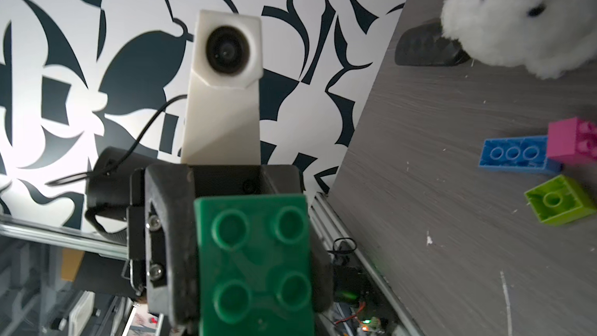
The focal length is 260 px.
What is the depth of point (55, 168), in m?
0.69
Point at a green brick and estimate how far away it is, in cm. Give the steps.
Location: (256, 333)
Edge pixels: (200, 304), (311, 300)
Apparent size = √((311 - 200)² + (304 - 300)²) = 111 px
Actual size ≈ 2.8 cm
Distance = focal length × actual size / apparent size = 260 × 2.8 / 111 = 6.6 cm
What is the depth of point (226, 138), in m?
0.14
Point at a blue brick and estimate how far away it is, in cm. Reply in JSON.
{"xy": [509, 154], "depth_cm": 28.7}
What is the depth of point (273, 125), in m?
0.69
